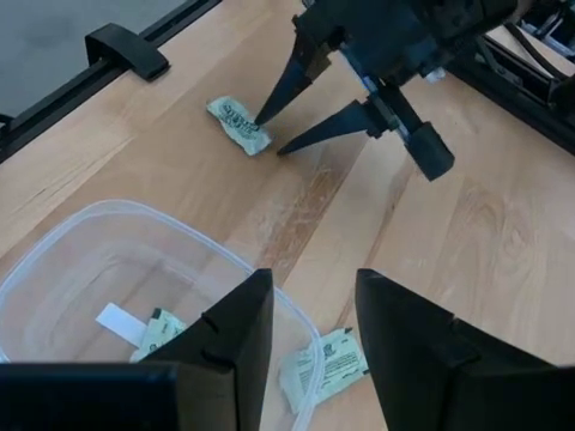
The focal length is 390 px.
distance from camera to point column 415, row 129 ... 23.8 cm.
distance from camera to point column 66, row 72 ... 27.8 cm.
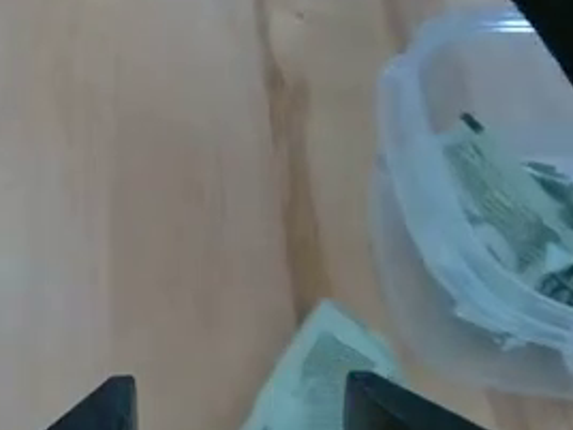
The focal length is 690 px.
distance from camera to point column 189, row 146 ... 20.4 cm.
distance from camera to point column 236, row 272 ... 18.2 cm.
